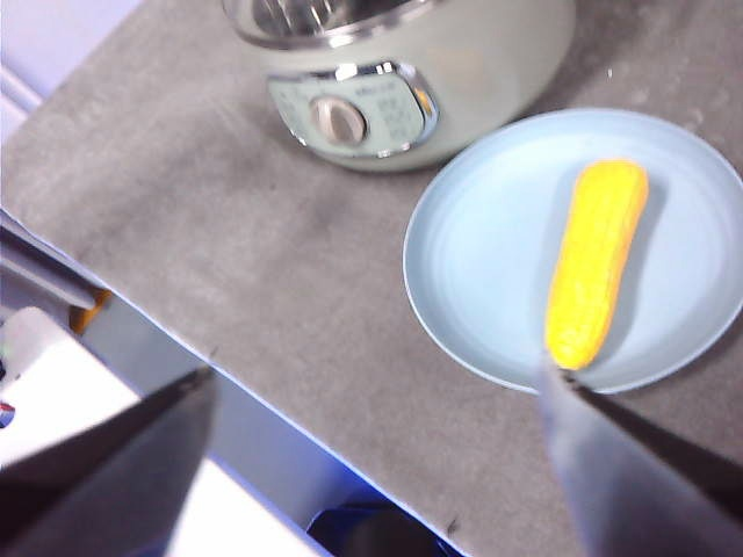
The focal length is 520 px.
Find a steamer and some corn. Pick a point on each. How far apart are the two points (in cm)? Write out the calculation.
Steamer: at (464, 59), depth ≈ 32.5 cm
Corn: at (598, 261), depth ≈ 28.6 cm
Offset in the image plane ≈ 14.3 cm
Depth offset = 32.5 − 28.6 = 3.9 cm
Total distance = √(offset in the image plane² + depth offset²) = √(14.3² + 3.9²) = 14.8 cm
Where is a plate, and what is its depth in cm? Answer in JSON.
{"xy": [476, 257], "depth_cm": 35.5}
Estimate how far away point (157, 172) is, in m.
0.542
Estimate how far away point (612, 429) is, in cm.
8.0
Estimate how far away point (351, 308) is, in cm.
37.5
